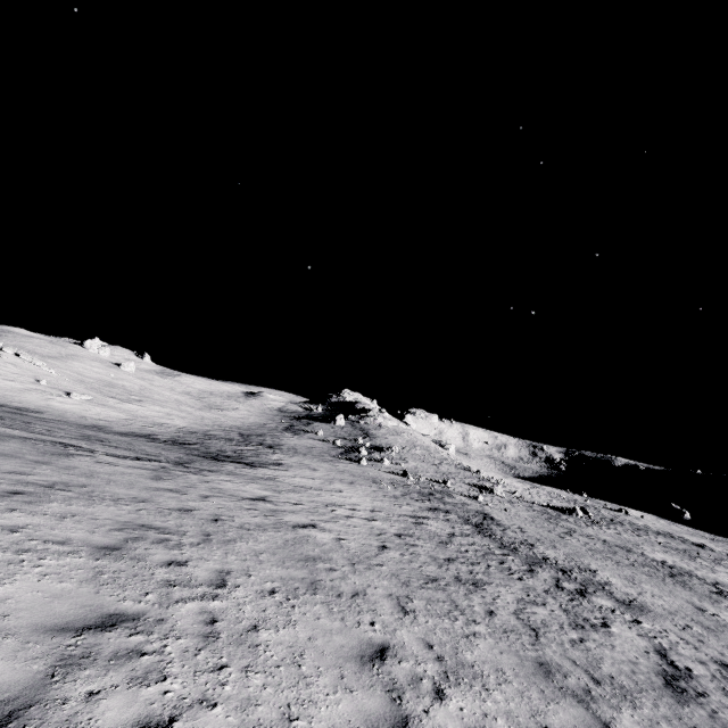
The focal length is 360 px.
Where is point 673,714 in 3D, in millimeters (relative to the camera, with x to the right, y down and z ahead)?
(6230, 7053, 7316)

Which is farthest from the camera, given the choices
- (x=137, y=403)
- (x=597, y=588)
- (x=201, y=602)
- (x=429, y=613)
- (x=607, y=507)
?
(x=607, y=507)

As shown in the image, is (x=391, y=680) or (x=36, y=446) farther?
(x=36, y=446)

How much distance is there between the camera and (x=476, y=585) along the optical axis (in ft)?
40.0

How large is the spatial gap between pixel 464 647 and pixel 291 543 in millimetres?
5447

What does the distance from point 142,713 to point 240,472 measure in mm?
19136

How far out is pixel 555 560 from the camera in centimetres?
2044

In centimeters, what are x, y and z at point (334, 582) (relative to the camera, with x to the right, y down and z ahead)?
(-69, 524, 871)

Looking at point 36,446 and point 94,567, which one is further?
point 36,446

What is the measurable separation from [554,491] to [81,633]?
9060cm

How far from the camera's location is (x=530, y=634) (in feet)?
30.7

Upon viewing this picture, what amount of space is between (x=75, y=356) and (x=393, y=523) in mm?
80383

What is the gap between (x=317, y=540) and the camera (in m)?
11.9

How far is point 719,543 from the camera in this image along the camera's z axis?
5791 centimetres

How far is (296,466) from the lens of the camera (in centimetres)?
3500

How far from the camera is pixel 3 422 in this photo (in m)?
16.5

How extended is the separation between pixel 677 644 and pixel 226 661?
1491 centimetres

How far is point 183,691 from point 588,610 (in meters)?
14.3

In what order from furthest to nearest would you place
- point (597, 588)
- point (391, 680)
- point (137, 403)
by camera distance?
point (137, 403) > point (597, 588) > point (391, 680)

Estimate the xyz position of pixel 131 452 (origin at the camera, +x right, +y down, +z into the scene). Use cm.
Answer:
(-1164, 441, 1822)

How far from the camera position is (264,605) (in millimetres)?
6586

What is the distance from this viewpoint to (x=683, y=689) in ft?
28.3

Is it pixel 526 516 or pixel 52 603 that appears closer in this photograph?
pixel 52 603
